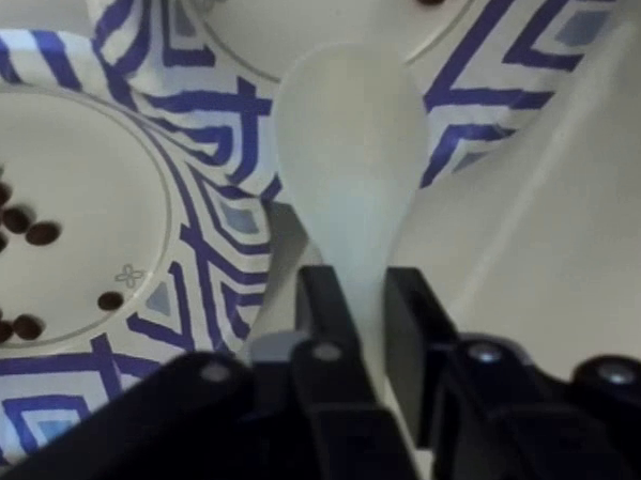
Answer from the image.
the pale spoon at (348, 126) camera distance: 193 mm
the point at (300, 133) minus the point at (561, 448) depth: 90 mm
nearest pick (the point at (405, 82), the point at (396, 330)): the point at (396, 330)
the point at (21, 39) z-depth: 185 mm
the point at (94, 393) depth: 268 mm
